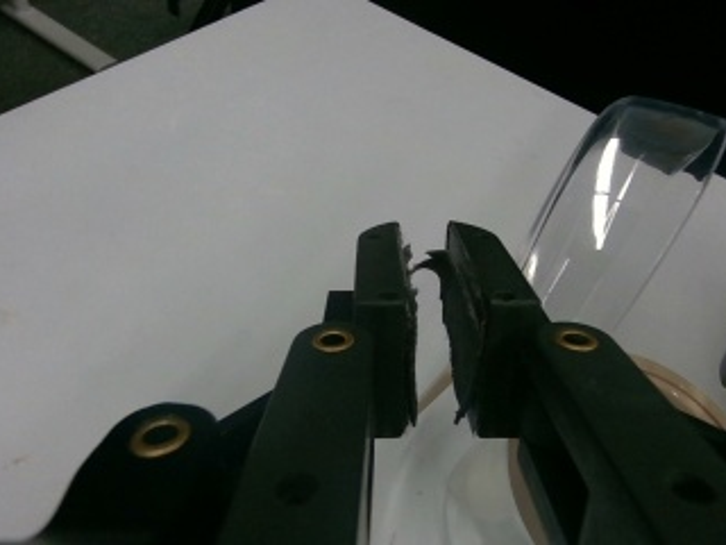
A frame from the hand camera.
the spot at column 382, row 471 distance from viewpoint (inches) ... 9
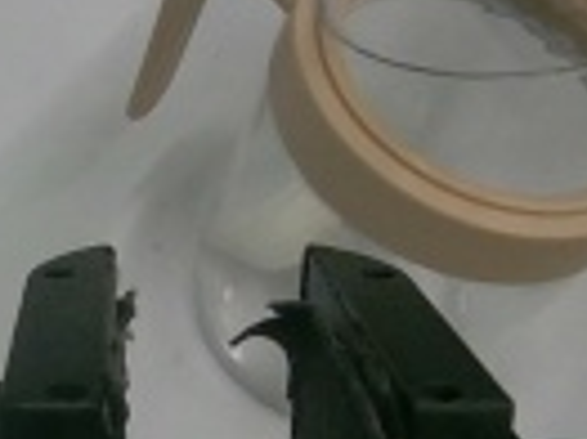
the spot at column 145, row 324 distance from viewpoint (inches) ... 10
